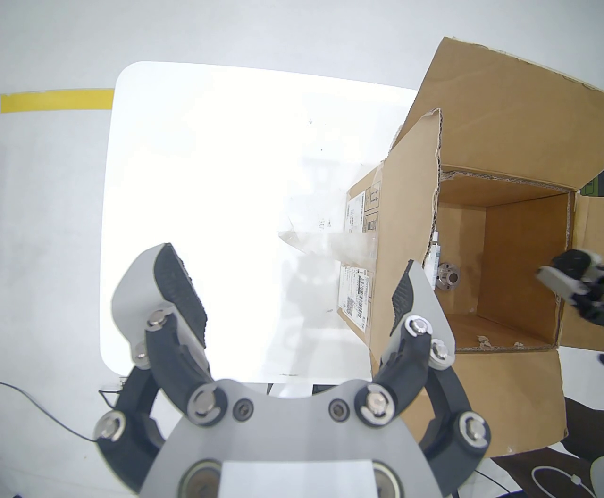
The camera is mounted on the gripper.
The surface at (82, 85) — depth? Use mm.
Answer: 940 mm
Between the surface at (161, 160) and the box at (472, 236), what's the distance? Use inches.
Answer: 24.2 in
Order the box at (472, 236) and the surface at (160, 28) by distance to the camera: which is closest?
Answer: The box at (472, 236)
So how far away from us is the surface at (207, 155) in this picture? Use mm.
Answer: 409 mm
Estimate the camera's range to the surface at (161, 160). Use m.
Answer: 0.402 m
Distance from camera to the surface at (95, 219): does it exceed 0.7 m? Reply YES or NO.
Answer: YES
